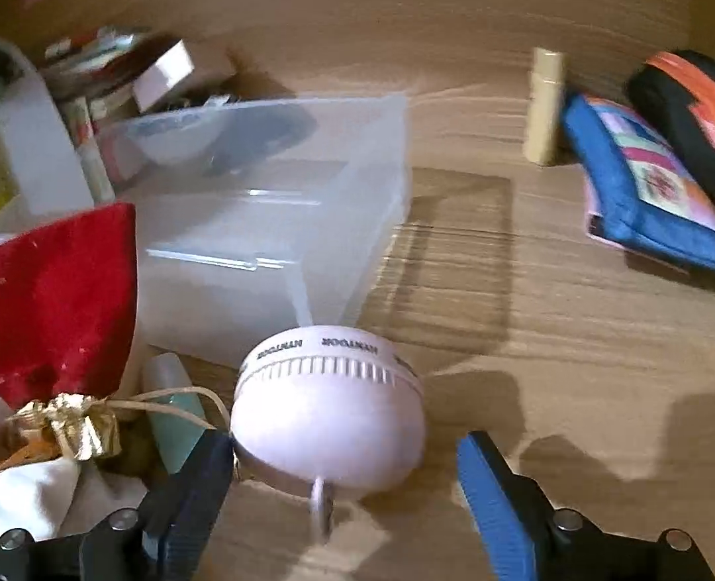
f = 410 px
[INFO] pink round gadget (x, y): 330,413
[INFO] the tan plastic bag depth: Not visible.
